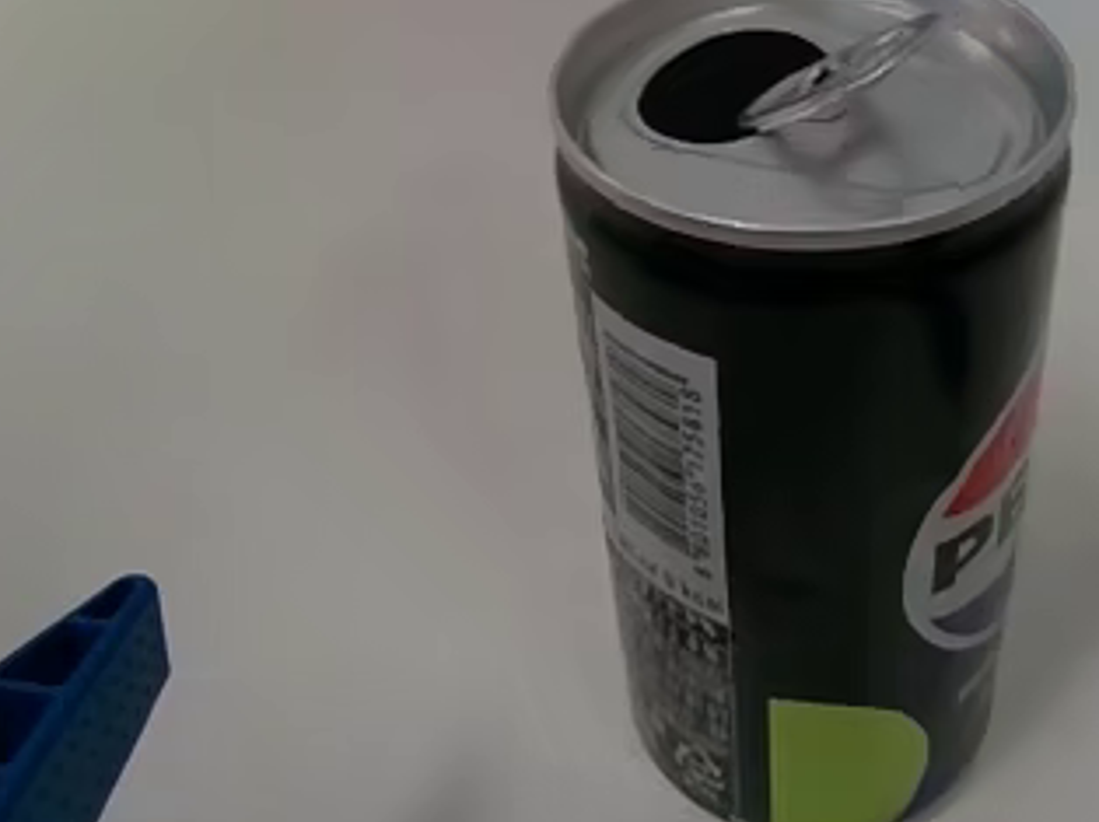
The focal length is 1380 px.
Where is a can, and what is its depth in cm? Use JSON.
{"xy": [817, 278], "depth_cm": 12.1}
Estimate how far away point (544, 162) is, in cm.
30.8
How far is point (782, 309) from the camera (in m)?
0.12
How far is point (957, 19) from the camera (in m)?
0.15
